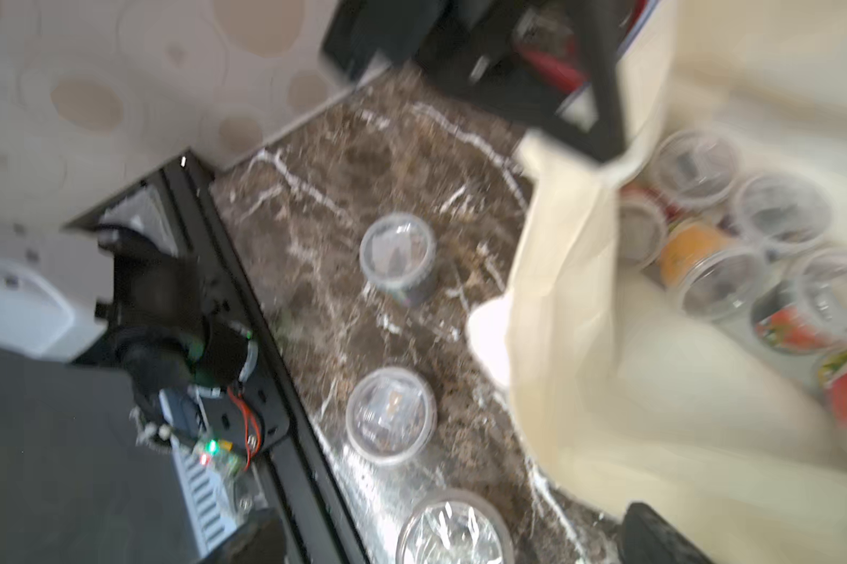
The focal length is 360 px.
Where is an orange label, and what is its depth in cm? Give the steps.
Pixel: (695, 240)
Endpoints: (674, 231), (698, 262)
Size in the image = sqrt((698 - 674)^2 + (262 - 231)^2) = 39 px
Physical size: about 3.0 cm
Depth = focal length * physical size / size in the image = 360 * 3.0 / 39 = 27.7 cm
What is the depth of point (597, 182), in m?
0.160
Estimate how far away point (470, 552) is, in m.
0.237
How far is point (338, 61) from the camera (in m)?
0.109
